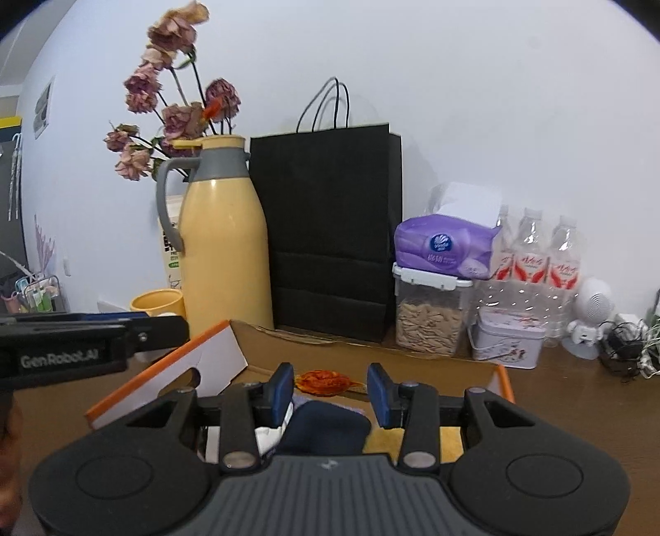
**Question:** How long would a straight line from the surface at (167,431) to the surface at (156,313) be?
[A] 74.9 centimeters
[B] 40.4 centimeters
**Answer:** B

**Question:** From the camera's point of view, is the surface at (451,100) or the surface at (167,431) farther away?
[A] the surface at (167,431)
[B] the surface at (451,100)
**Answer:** B

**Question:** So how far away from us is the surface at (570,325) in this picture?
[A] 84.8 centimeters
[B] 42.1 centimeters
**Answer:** B

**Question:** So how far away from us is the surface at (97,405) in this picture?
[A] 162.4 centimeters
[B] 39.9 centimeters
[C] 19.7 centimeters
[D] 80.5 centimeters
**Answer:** C

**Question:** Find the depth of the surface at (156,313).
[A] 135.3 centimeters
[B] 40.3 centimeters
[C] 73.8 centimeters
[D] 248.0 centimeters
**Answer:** B

